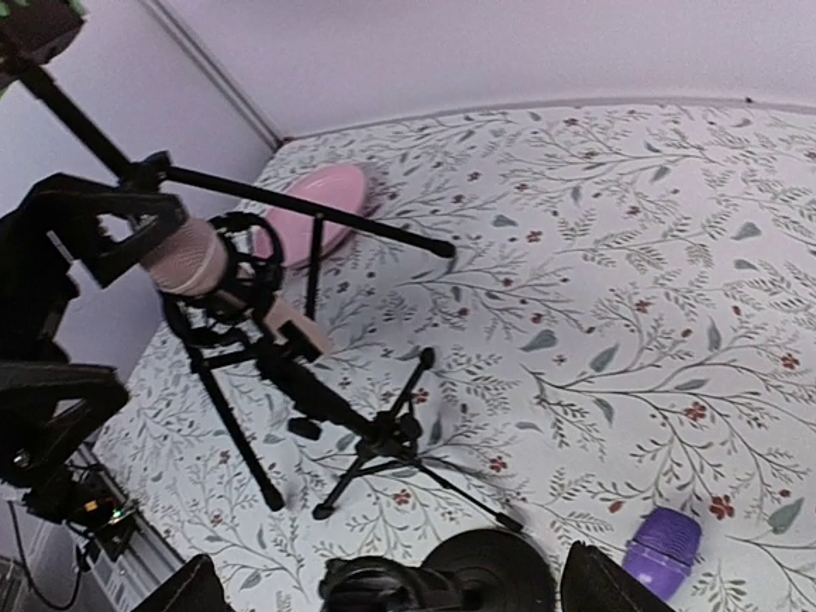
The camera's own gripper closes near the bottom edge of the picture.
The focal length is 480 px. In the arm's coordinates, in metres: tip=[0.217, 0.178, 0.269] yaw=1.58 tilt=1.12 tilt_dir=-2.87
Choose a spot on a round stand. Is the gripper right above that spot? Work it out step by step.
Round stand: pixel (506, 574)
Where the gripper would land: (575, 599)
Error right in the image ~ -0.046 m
Error up in the image ~ 0.025 m
Image right, in the arm's axes = (cos(yaw), sin(yaw)) = (cos(1.58), sin(1.58)) = (-0.009, 1.000)
Image up, in the arm's axes = (-sin(yaw), cos(yaw)) = (-1.000, -0.009)
Move = error right * image right + error up * image up = -0.046 * (-0.009, 1.000) + 0.025 * (-1.000, -0.009) = (-0.025, -0.046) m
Target = tip + move = (0.217, 0.178) + (-0.025, -0.046) = (0.192, 0.132) m
Distance to move = sqrt((-0.025)**2 + (-0.046)**2) = 0.052 m
Lined up (within 0.02 m)? 0.052 >= 0.02, so no
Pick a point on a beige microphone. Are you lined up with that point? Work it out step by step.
Beige microphone: pixel (186, 267)
Where the gripper would land: (575, 599)
Error right in the image ~ -0.143 m
Error up in the image ~ 0.174 m
Image right, in the arm's axes = (cos(yaw), sin(yaw)) = (cos(1.58), sin(1.58)) = (-0.009, 1.000)
Image up, in the arm's axes = (-sin(yaw), cos(yaw)) = (-1.000, -0.009)
Move = error right * image right + error up * image up = -0.143 * (-0.009, 1.000) + 0.174 * (-1.000, -0.009) = (-0.173, -0.145) m
Target = tip + move = (0.217, 0.178) + (-0.173, -0.145) = (0.044, 0.033) m
Distance to move = sqrt((-0.173)**2 + (-0.145)**2) = 0.226 m
Lined up (within 0.02 m)? 0.226 >= 0.02, so no
